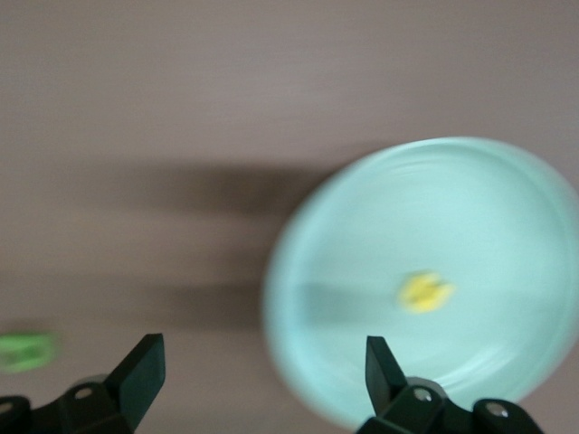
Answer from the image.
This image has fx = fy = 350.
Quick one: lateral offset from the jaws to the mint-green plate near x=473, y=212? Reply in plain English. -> Measured left/right from the fingertips, the mint-green plate sits 130 mm to the right.
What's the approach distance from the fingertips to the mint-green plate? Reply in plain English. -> Along the tool axis, the mint-green plate sits beyond the tool tip by 69 mm.
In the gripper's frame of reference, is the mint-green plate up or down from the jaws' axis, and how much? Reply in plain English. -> The up/down offset of the mint-green plate from the tool axis, in the tool frame, is 56 mm up.
